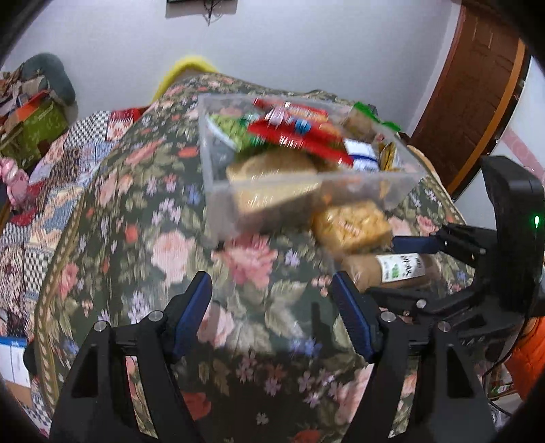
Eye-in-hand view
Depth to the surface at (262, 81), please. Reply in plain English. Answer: 1188 millimetres from the camera.
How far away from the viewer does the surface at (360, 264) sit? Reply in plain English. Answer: About 148 millimetres.
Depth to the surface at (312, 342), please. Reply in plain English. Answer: Its depth is about 140 millimetres.
